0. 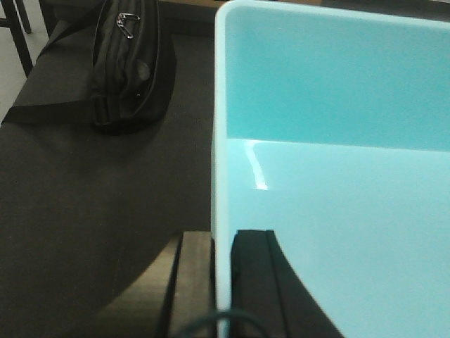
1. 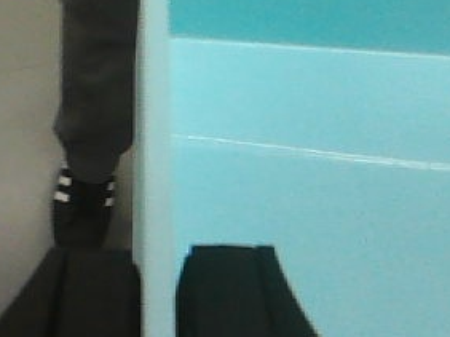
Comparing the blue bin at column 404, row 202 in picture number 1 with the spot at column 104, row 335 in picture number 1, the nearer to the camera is the spot at column 104, row 335 in picture number 1.
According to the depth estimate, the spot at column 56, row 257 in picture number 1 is 107 mm from the camera.
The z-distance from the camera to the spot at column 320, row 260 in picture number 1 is 244 mm.
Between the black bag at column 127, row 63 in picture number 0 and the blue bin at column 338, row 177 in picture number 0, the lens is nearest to the blue bin.
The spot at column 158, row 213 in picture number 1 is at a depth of 113 mm.
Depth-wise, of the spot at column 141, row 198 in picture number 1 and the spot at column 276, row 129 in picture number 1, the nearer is the spot at column 141, row 198 in picture number 1.
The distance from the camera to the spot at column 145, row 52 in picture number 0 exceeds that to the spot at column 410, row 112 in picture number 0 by 379 mm.
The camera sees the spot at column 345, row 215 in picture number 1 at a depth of 244 mm.
